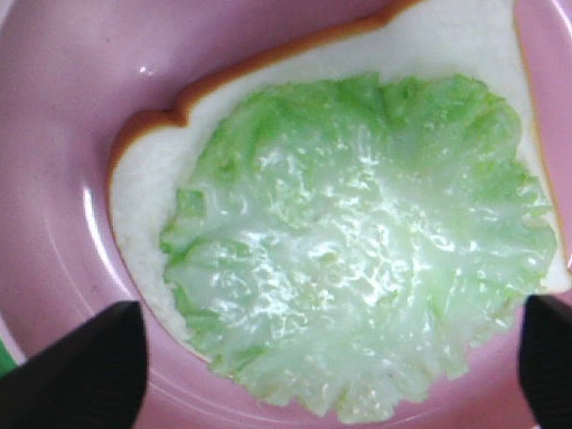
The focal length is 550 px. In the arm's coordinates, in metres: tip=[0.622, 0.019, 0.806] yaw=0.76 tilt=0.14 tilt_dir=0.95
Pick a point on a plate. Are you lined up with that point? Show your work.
Plate: pixel (96, 34)
Spot straight below the gripper: (308, 247)
Offset right in the image: about -0.056 m
Offset up in the image: about 0.059 m
Image right, in the arm's axes = (cos(yaw), sin(yaw)) = (cos(0.76), sin(0.76)) = (0.725, 0.689)
Image up, in the arm's axes = (-sin(yaw), cos(yaw)) = (-0.689, 0.725)
Move = offset right * image right + offset up * image up = -0.056 * (0.725, 0.689) + 0.059 * (-0.689, 0.725) = (-0.081, 0.004) m
Target = tip + move = (0.622, 0.019) + (-0.081, 0.004) = (0.541, 0.023) m
Distance to move = sqrt((-0.081)^2 + 0.004^2) = 0.081 m
Lined up (within 0.02 m)? 0.081 >= 0.02, so no
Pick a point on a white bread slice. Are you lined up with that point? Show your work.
White bread slice: pixel (455, 26)
Spot straight below the gripper: (308, 247)
Offset right in the image: about 0.039 m
Offset up in the image: about 0.063 m
Image right, in the arm's axes = (cos(yaw), sin(yaw)) = (cos(0.76), sin(0.76)) = (0.725, 0.689)
Image up, in the arm's axes = (-sin(yaw), cos(yaw)) = (-0.689, 0.725)
Move = offset right * image right + offset up * image up = 0.039 * (0.725, 0.689) + 0.063 * (-0.689, 0.725) = (-0.015, 0.073) m
Target = tip + move = (0.622, 0.019) + (-0.015, 0.073) = (0.607, 0.092) m
Distance to move = sqrt((-0.015)^2 + 0.073^2) = 0.075 m
Lined up (within 0.02 m)? 0.075 >= 0.02, so no
